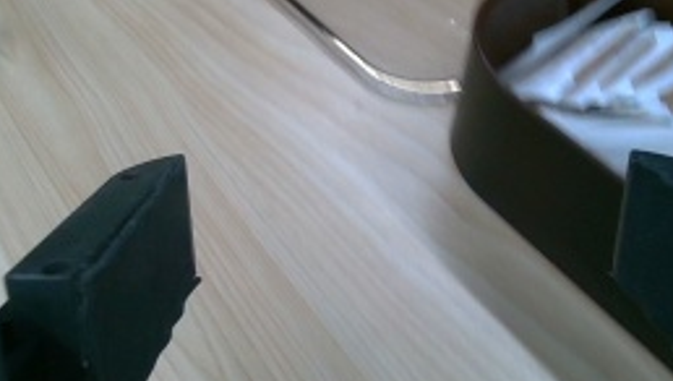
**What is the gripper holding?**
Nothing is seen held between its fingers.

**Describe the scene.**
A dark, round-cornered open container with white items inside sits on a pale wooden surface. Near it is the curved, shiny edge of something clear. Two black gripper fingers show at the left and right sides.

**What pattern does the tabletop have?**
It has a pale, streaky wood grain.

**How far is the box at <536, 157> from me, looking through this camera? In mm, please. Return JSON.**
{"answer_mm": 185}

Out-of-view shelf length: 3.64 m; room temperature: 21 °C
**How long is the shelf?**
3.64 m

